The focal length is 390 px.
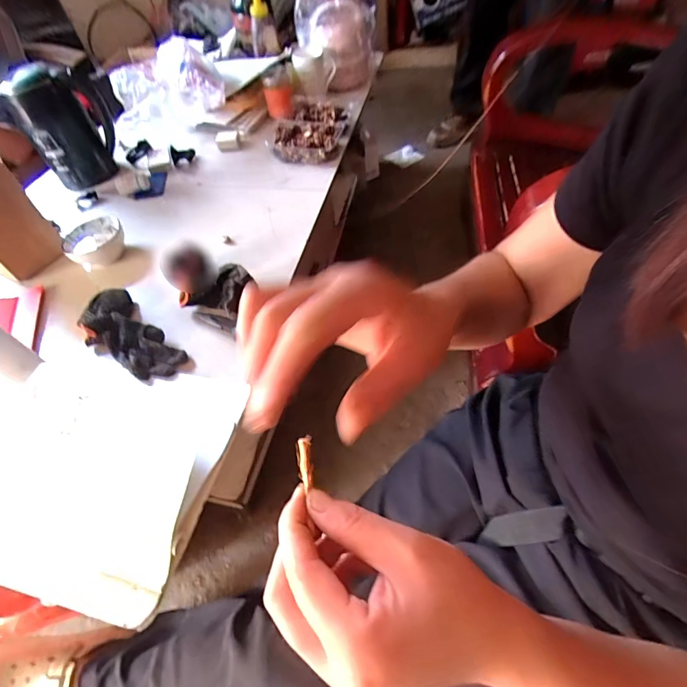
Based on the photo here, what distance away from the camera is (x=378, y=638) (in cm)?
16.9

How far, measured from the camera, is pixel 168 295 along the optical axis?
67.0 cm

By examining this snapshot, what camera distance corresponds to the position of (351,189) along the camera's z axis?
148.1 cm

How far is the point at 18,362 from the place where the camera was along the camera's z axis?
0.527 m

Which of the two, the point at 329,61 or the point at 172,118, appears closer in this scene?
the point at 172,118

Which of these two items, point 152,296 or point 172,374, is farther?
point 152,296

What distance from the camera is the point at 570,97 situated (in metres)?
1.893

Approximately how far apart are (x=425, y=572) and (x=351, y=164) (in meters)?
1.488

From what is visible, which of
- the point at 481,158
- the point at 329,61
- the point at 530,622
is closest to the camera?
the point at 530,622

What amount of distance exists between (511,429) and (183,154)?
3.116ft

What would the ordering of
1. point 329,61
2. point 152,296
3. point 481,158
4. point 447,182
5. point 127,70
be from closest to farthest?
1. point 152,296
2. point 127,70
3. point 329,61
4. point 481,158
5. point 447,182

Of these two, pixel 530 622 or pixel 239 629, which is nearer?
pixel 530 622

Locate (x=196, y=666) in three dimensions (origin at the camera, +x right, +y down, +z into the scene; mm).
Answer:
(-200, 434, 539)

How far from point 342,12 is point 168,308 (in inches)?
39.22

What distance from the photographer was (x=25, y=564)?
45.9cm

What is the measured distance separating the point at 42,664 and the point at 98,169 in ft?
3.164

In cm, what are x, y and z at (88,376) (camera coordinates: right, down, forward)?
(-40.9, 5.1, 61.7)

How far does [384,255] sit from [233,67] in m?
1.667

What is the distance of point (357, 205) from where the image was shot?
1.822 meters

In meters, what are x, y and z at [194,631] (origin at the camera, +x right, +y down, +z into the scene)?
(-0.226, 0.433, 0.602)

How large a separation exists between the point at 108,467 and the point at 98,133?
0.787 metres

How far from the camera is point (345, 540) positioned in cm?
20.2

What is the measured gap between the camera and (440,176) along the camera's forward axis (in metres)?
2.003
